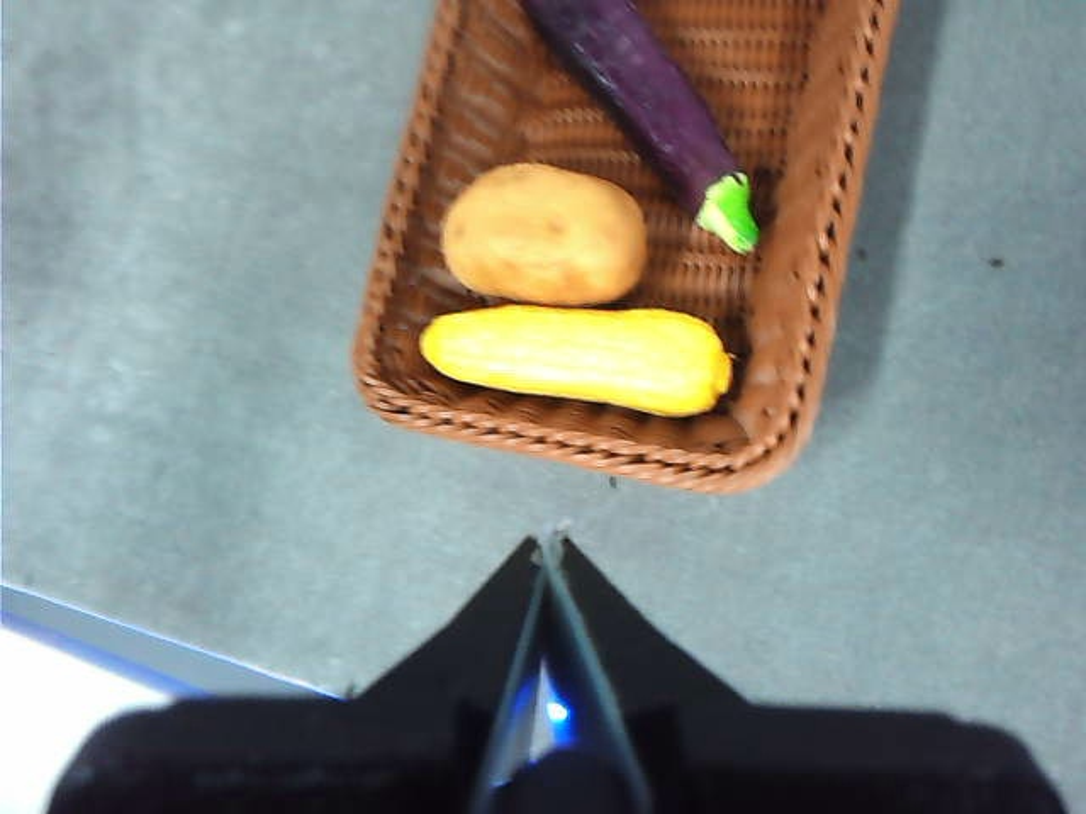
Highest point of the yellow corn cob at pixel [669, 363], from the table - 0.056 m
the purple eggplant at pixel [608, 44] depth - 0.332 m
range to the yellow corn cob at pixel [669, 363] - 0.300 m
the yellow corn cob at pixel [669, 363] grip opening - 0.037 m
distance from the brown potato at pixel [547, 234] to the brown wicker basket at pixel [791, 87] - 0.141 m
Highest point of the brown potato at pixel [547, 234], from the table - 0.069 m
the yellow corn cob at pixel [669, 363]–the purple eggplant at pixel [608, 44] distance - 0.145 m
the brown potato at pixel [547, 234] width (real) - 0.055 m
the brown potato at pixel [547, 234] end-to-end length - 0.087 m
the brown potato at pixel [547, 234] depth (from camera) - 0.304 m
